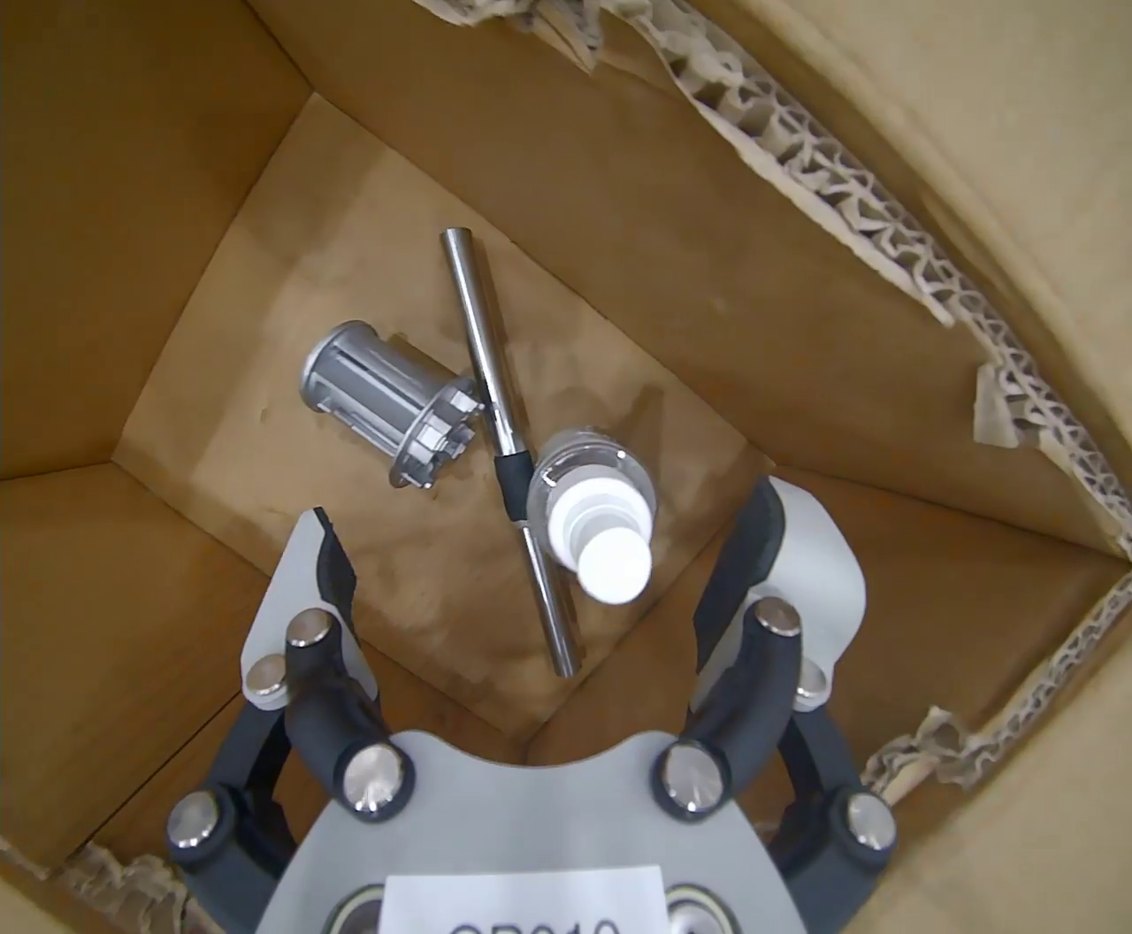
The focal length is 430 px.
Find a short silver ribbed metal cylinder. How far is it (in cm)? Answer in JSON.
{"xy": [414, 417], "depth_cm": 17.6}
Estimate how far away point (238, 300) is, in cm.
20.4
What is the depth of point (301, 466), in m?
0.221
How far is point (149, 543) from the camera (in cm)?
20.1
